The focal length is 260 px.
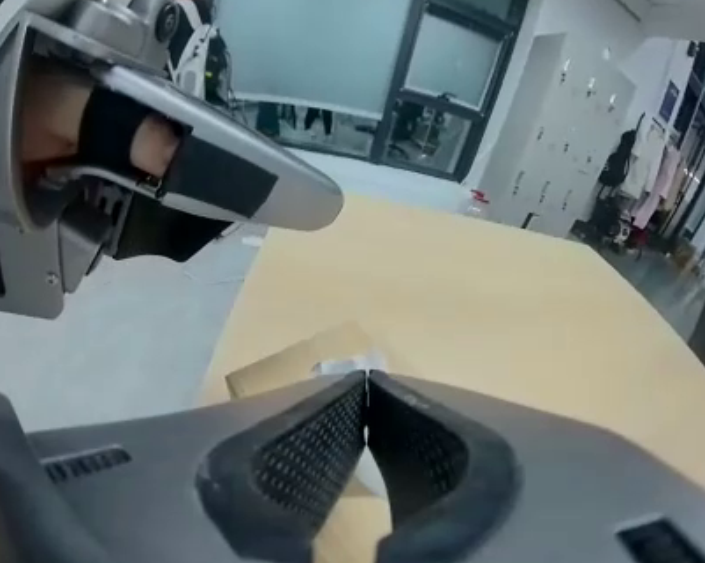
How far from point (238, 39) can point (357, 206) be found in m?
2.310

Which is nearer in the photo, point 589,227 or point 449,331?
point 449,331

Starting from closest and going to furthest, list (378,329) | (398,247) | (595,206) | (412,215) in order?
1. (378,329)
2. (398,247)
3. (412,215)
4. (595,206)

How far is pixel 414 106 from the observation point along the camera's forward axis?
2.010 m

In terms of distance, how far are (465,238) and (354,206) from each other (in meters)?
0.261

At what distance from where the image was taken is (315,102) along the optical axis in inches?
78.49

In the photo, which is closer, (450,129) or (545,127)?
(545,127)

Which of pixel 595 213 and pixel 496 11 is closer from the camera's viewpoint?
pixel 496 11

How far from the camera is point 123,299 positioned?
1183 millimetres

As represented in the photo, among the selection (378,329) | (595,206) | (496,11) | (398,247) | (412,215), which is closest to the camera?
(378,329)

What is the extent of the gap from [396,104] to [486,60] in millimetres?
918

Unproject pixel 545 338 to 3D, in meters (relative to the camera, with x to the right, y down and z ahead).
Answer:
(0.303, 0.099, 0.365)

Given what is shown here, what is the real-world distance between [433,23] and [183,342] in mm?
2777

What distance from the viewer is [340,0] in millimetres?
1426

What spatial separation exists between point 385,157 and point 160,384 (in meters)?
2.410

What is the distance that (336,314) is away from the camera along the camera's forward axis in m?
0.348

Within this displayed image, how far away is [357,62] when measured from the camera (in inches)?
69.34

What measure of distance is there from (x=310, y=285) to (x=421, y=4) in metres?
2.421

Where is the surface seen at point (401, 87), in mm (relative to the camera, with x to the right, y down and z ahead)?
(401, -1620, 1848)

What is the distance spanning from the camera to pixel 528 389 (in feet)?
0.959

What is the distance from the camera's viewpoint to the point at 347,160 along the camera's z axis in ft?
7.621

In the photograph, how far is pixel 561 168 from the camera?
1.597 metres

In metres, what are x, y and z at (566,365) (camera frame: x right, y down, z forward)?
(0.314, 0.135, 0.326)
